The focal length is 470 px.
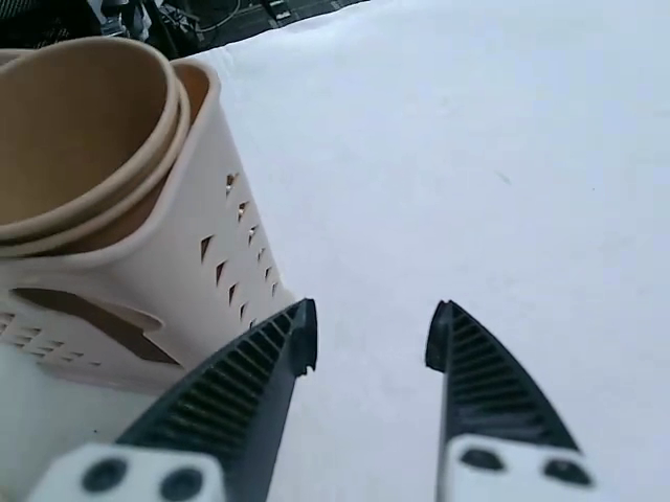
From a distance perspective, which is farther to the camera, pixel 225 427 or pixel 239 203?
pixel 239 203

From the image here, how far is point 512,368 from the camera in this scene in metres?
0.10

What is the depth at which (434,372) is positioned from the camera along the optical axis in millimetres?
245

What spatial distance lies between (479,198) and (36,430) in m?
0.28

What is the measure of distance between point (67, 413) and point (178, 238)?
18.4cm

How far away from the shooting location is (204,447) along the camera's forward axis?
0.272ft

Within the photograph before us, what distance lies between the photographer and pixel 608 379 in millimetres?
234

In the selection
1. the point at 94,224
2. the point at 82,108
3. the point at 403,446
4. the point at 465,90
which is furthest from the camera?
the point at 465,90

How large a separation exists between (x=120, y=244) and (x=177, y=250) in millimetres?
20

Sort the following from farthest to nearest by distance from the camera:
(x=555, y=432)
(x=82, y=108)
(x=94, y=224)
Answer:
(x=82, y=108) > (x=94, y=224) > (x=555, y=432)

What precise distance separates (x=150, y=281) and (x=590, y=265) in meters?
0.24

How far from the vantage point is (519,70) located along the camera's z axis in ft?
1.16

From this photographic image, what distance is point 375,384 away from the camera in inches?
9.67

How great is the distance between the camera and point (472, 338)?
11.3cm

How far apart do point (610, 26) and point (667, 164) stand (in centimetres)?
13.9

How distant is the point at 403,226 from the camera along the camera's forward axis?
0.964ft

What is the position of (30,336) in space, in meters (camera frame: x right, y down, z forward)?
(-0.126, 0.039, 0.202)

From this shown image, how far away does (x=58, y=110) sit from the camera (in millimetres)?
158

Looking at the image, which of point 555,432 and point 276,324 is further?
point 276,324

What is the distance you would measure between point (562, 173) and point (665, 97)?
0.10 m

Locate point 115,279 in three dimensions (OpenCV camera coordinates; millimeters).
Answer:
(-57, 10, 126)

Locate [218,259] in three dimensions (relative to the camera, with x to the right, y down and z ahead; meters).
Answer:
(-0.037, 0.005, 0.160)

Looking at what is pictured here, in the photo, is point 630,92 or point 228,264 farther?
point 630,92
